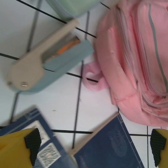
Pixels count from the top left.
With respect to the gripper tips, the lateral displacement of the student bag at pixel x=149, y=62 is 12.0 cm right.
